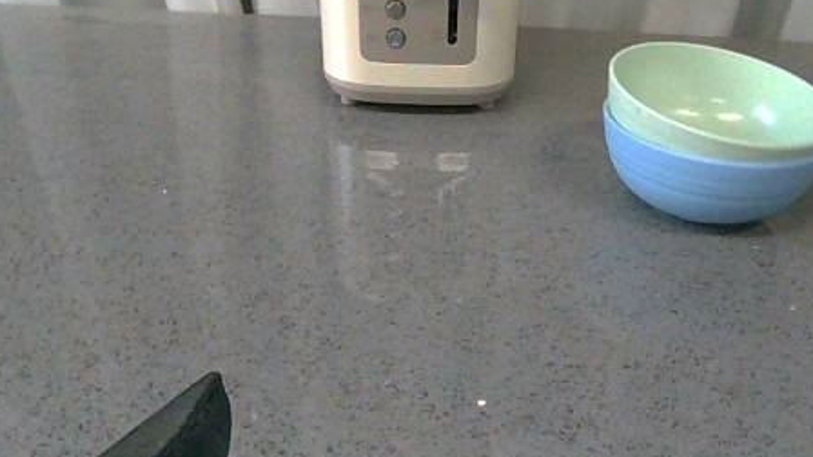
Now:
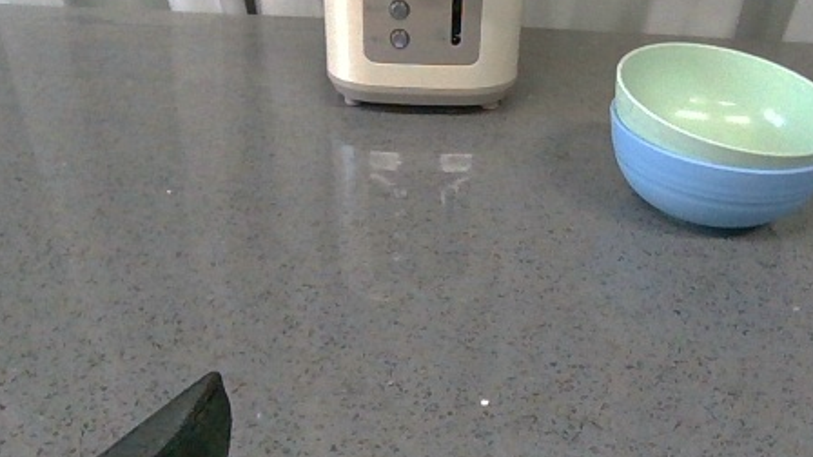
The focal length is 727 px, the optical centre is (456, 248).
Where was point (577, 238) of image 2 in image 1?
[574, 238]
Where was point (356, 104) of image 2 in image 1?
[353, 103]
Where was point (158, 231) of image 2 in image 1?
[154, 231]
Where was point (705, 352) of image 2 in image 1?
[702, 352]
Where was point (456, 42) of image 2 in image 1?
[453, 41]
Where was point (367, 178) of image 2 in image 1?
[363, 178]
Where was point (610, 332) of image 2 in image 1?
[607, 332]
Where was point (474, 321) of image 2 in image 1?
[471, 321]
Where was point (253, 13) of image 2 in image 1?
[249, 12]
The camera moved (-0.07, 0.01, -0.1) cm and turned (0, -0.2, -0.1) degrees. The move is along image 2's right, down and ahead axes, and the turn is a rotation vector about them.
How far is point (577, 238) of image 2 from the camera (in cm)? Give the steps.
Match in image 1: (574, 238)
Lens distortion: small
Corrected for the turn = (574, 238) rotated by (0, 0.2, 0.1) degrees = (577, 238)
Disparity in x = 577 − 577 = 0 px, too small to triangulate
Depth ≈ 42.1 cm
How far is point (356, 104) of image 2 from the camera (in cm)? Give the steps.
Match in image 1: (353, 103)
Lens distortion: small
Corrected for the turn = (353, 103) rotated by (0, 0.2, 0.1) degrees = (356, 103)
Disparity in y = 103 − 104 = -1 px, too small to triangulate
Depth ≈ 57.9 cm
